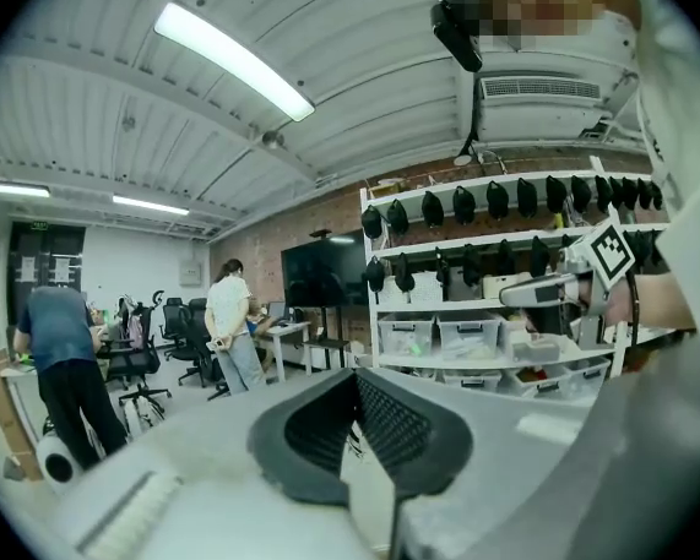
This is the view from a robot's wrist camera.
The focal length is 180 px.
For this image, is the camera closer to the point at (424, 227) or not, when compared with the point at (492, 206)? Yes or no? no
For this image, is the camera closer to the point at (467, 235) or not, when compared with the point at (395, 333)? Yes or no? no
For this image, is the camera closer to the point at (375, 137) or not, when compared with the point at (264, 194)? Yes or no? yes
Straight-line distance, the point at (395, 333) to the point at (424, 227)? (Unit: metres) Close to 1.11 meters.
